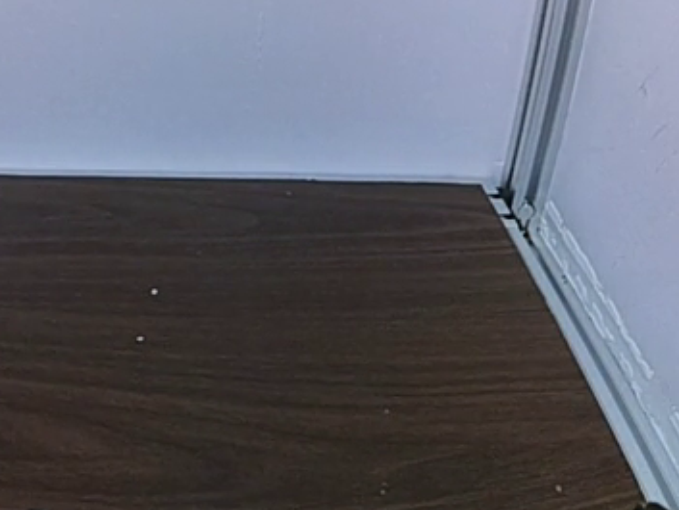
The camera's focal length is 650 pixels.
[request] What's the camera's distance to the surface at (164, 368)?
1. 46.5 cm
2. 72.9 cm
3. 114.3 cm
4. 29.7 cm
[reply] 4
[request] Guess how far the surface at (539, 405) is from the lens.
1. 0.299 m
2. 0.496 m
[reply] 1
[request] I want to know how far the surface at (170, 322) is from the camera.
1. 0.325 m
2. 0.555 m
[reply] 1
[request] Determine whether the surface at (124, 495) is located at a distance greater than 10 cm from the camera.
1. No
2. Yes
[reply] 2
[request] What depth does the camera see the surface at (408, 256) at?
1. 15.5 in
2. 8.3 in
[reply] 1
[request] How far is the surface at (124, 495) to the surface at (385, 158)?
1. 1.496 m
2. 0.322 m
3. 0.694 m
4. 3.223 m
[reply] 2
